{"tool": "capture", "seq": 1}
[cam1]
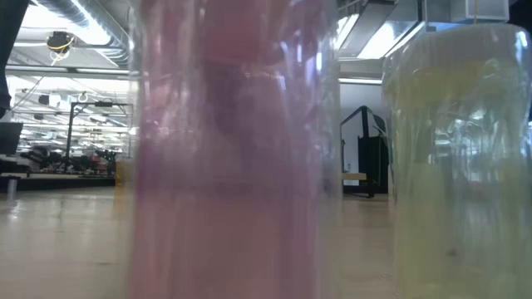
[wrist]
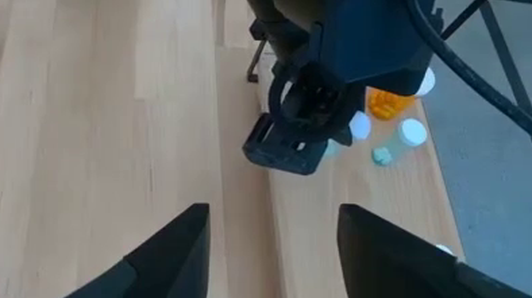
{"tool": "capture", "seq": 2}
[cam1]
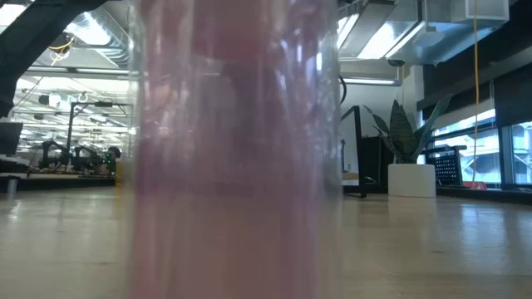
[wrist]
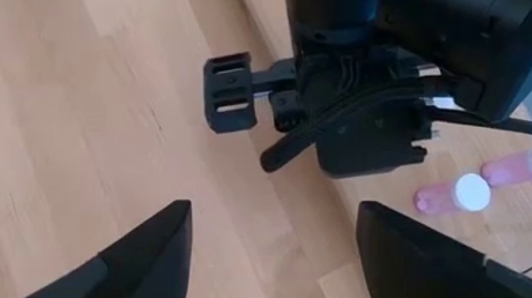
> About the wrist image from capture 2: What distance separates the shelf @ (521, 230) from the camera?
38.9cm
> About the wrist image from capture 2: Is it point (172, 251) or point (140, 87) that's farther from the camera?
point (140, 87)
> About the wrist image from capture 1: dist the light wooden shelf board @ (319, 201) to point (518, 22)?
229.0cm
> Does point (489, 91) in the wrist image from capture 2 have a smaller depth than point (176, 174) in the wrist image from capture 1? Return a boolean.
true
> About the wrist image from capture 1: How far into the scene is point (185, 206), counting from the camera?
44.0cm
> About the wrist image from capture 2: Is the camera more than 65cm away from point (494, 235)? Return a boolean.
false
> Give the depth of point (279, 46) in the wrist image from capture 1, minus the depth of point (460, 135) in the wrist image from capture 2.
-10.4cm
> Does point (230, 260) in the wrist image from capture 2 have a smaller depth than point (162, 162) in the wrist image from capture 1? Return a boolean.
true
